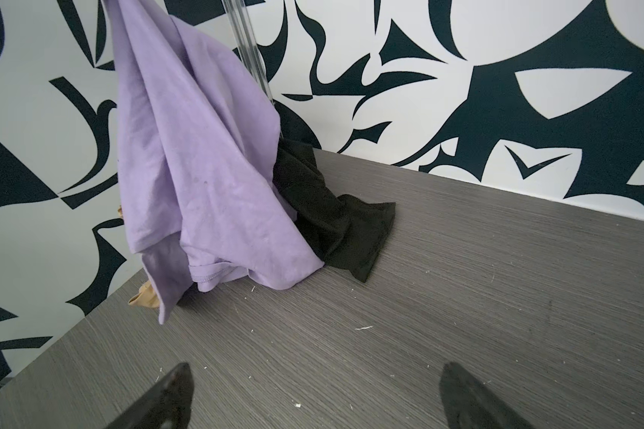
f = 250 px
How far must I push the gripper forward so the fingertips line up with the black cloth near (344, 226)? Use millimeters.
Something like 337 mm.
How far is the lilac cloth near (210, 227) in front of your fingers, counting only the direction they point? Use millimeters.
210 mm in the pointing direction.
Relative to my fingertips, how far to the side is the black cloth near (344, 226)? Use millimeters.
Around 48 mm right.
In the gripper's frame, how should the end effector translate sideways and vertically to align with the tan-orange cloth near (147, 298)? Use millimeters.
In the end effector's frame, pointing the fingers straight at the tan-orange cloth near (147, 298) calls for a shift of 259 mm left and 178 mm down.
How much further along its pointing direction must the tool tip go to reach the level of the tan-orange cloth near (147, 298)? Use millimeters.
About 245 mm, forward only.
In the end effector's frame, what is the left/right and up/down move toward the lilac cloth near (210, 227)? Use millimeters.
To line the gripper up with the lilac cloth near (210, 227) in its own frame, it should move 126 mm left and 47 mm down.
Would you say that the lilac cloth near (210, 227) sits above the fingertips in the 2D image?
Yes.
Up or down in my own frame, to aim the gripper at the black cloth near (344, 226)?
In gripper coordinates, pointing straight at the black cloth near (344, 226) requires the gripper to move down.
